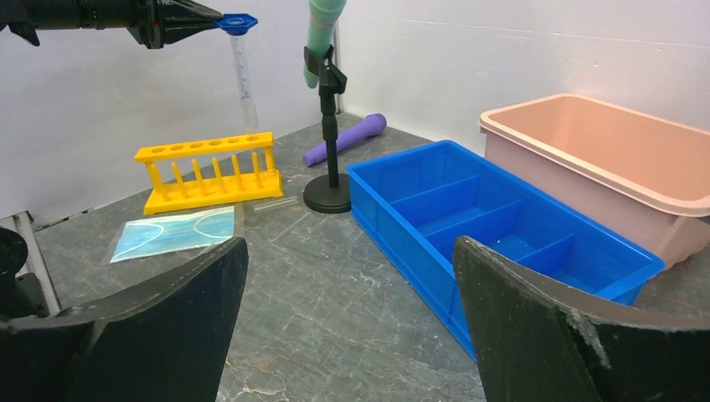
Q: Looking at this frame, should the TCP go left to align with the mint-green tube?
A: yes
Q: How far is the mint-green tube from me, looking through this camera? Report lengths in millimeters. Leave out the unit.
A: 479
